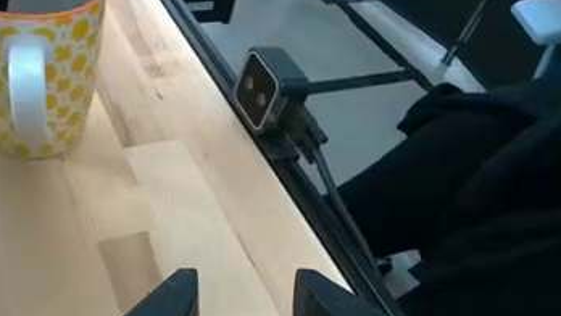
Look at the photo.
Report the depth value at the surface at (463, 65). Round it. 230 centimeters
distance the surface at (429, 8) and the surface at (152, 223)
Round it. 231 centimeters
Estimate the true distance between the surface at (523, 253) and the surface at (379, 124). Round it. 128 centimeters
Please report the distance between the lens and the surface at (149, 50). Round it. 43 centimeters
Distance of the surface at (523, 253) from the lens? Round it. 70 centimeters
Which sits further from the lens, the surface at (429, 8) or the surface at (379, 124)? the surface at (429, 8)
whether the surface at (152, 223) is farther from the viewer than the surface at (329, 141)
Write 1 for yes and 0 for no. 0
